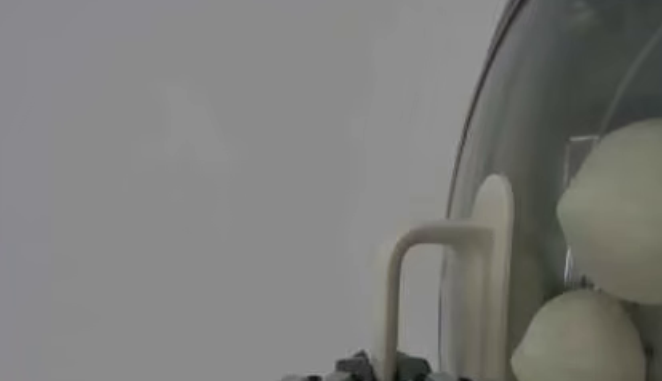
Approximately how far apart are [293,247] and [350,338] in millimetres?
103

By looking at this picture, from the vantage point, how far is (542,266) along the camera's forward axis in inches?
11.94

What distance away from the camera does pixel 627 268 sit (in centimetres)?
21.4

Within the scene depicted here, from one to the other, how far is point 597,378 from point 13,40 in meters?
0.557

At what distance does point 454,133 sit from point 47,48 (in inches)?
15.61

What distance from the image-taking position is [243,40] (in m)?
0.528

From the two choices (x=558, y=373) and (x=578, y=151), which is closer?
(x=558, y=373)

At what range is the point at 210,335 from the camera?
49.2 centimetres

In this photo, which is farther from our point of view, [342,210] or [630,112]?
[342,210]

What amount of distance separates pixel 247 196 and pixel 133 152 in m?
0.114

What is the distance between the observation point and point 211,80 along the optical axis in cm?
52.2

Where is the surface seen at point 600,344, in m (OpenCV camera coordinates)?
(0.133, 0.076, 0.246)

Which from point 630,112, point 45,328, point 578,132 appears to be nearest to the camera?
point 630,112

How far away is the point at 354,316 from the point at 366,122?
0.616 feet

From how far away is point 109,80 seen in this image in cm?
51.8

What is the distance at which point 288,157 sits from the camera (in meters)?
0.515

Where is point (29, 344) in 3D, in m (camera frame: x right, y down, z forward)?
(-0.276, 0.142, 0.485)

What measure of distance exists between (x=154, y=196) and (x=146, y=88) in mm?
103

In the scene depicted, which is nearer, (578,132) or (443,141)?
(578,132)

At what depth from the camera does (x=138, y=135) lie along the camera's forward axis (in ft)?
1.688

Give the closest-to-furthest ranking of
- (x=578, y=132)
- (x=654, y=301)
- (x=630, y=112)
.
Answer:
(x=654, y=301) → (x=630, y=112) → (x=578, y=132)

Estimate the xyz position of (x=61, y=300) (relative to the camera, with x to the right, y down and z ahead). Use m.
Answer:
(-0.249, 0.102, 0.491)

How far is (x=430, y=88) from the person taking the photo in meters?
0.526
